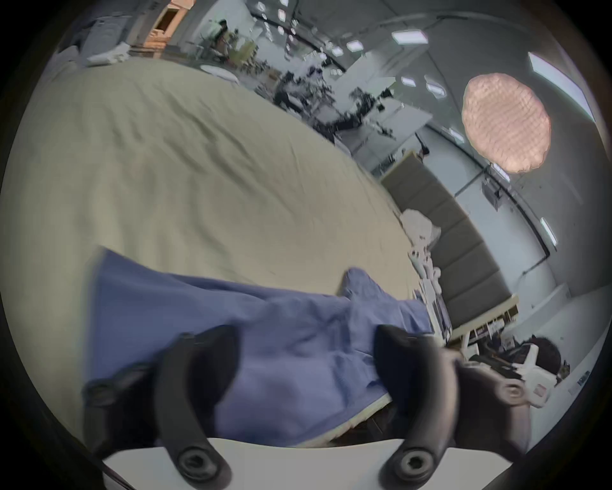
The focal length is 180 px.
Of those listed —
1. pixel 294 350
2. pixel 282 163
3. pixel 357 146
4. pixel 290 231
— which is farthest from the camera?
pixel 357 146

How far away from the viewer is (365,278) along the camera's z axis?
30.4cm

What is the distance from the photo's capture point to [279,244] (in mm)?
230

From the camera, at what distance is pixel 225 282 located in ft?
0.492

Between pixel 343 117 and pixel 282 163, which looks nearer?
pixel 282 163

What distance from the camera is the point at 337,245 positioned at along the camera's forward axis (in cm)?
32.6

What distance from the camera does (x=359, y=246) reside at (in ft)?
1.254

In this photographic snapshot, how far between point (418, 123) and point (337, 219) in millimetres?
3040

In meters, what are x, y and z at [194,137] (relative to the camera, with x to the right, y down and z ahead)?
(-0.185, -0.179, 0.228)

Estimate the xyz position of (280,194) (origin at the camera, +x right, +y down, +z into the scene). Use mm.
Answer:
(-44, -86, 295)

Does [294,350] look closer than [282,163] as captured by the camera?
Yes

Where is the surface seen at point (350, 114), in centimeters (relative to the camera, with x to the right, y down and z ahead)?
(66.8, -200.3, 223.7)

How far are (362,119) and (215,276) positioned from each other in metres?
2.860

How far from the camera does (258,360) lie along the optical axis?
0.131 metres

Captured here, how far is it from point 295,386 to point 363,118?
115.08 inches

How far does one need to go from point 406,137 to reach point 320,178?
2798mm

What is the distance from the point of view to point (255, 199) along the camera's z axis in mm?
247

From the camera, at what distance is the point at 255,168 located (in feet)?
0.948

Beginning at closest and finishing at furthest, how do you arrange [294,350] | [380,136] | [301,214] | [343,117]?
[294,350]
[301,214]
[343,117]
[380,136]

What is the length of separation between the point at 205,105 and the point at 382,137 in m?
3.355

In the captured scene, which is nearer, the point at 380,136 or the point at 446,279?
the point at 446,279

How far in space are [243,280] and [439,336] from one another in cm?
67.3

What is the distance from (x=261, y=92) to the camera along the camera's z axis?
321.6 cm
